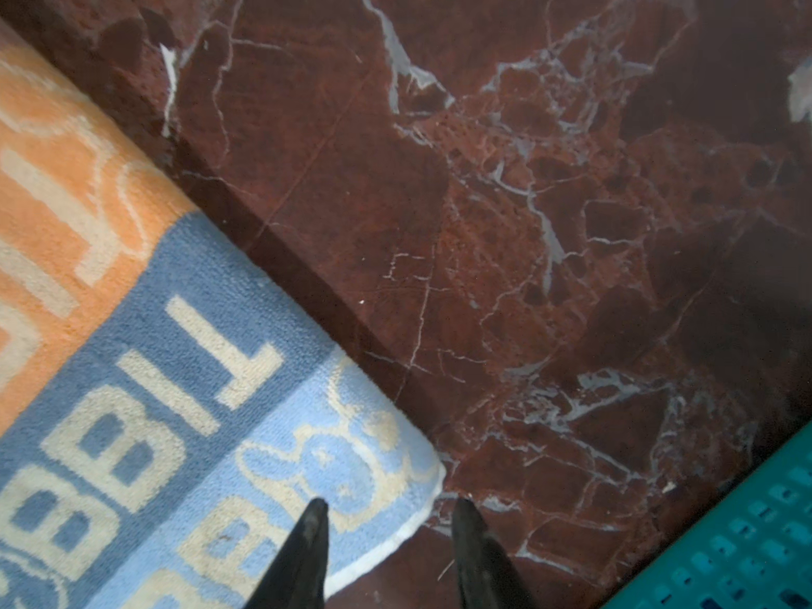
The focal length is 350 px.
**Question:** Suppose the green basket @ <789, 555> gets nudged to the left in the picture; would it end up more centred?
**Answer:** Yes

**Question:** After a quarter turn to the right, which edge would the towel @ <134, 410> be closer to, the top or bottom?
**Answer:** Top

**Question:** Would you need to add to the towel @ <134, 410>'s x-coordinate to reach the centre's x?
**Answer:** Yes

